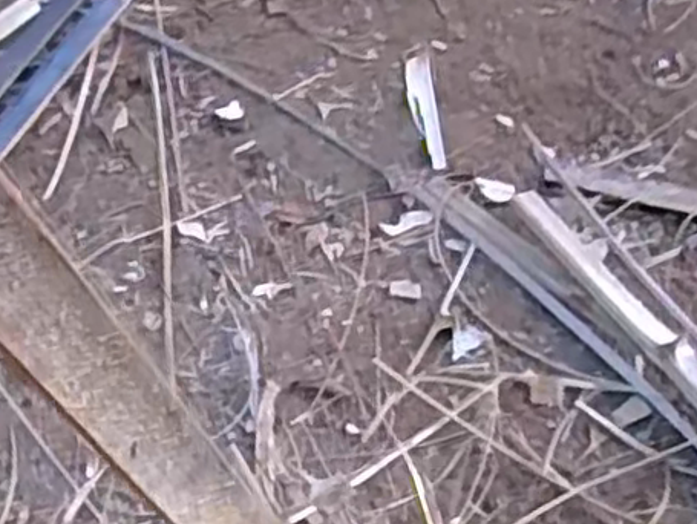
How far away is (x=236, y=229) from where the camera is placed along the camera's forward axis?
88.2 cm

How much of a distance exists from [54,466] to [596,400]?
442mm

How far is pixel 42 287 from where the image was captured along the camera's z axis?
23.1 centimetres

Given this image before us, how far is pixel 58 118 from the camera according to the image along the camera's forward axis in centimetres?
94.5

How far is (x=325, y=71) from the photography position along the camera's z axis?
104.3 cm

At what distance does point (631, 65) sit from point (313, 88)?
0.358 meters

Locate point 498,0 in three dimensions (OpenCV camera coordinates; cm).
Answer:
(16.6, -29.2, 116.2)

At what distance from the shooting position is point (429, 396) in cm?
80.5

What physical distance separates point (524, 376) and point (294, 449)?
216mm

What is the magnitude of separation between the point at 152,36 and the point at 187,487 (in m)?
0.822

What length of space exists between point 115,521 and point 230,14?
1.993ft

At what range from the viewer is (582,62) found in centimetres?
111.3

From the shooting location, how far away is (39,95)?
0.952m

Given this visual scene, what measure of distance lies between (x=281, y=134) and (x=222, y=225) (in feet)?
0.426

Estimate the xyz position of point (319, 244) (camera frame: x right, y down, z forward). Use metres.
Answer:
(-0.027, -0.015, 0.884)

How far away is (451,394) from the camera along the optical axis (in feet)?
2.648

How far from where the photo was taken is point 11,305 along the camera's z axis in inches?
8.95

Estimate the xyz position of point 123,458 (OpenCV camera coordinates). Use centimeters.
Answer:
(-6.4, 5.6, 27.2)
